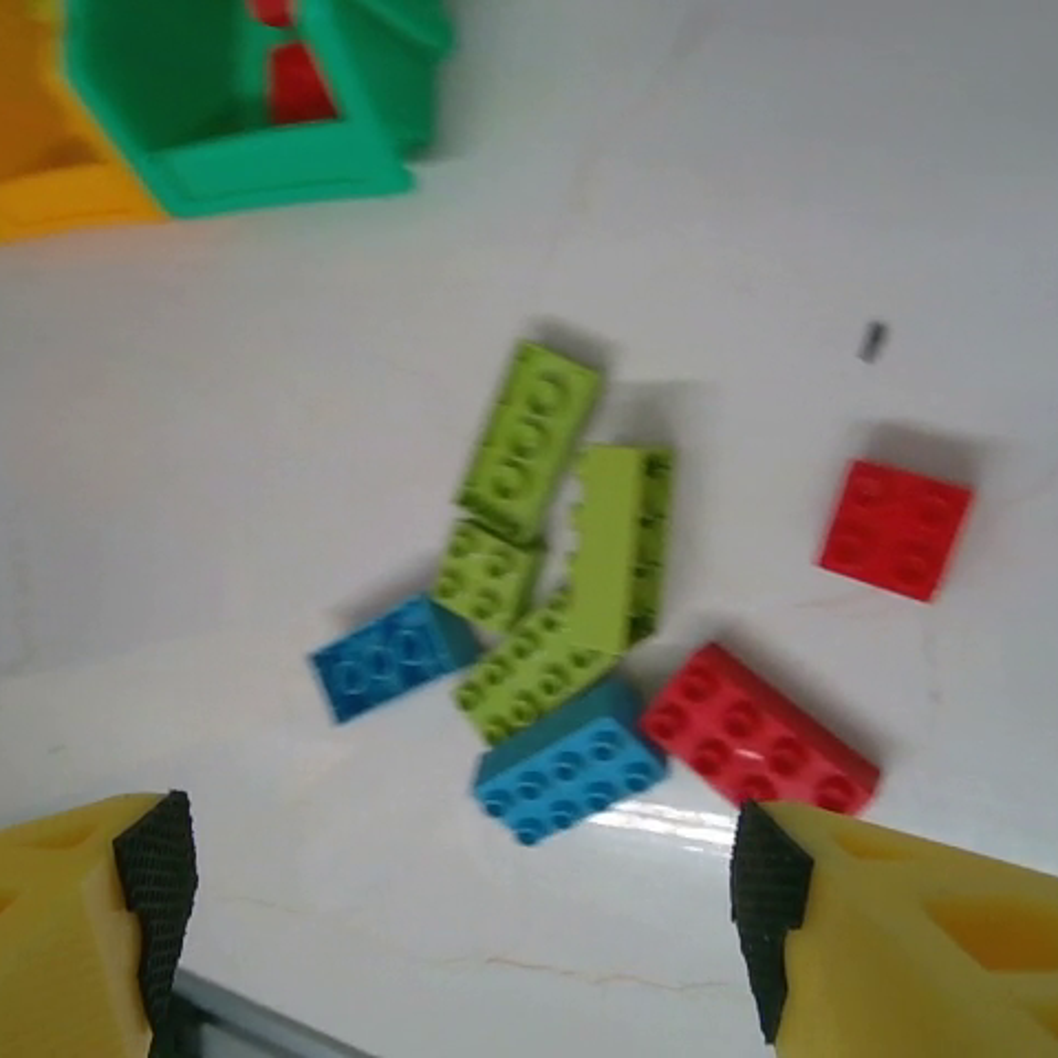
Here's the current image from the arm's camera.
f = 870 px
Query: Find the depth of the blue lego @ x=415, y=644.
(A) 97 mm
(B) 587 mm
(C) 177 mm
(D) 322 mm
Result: D
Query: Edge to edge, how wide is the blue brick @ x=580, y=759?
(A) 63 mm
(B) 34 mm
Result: B
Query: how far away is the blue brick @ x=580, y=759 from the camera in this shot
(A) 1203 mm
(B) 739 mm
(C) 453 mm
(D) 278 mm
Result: D
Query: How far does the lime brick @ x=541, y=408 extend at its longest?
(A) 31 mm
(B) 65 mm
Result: B
